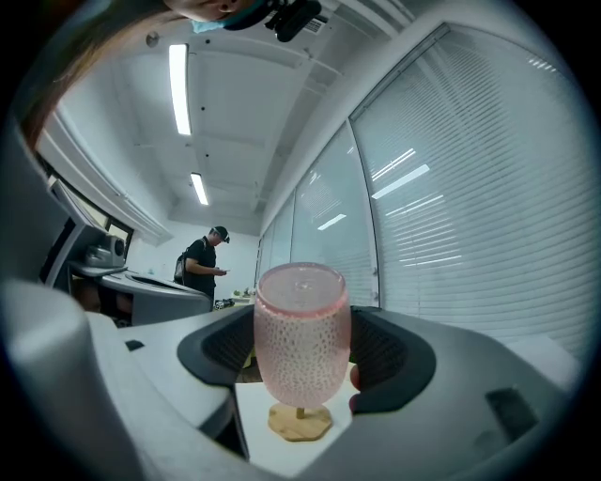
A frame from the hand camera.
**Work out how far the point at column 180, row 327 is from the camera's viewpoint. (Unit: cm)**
Approximately 4.8 cm.

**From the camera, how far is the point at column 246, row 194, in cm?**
Estimated at 361.1 cm.

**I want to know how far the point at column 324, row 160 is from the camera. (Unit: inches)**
It's 46.5 in away.

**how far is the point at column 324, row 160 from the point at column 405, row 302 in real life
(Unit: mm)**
I get 1222 mm.

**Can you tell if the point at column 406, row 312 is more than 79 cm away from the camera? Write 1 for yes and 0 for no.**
0

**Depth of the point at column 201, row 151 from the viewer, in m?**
I'd estimate 2.093 m.

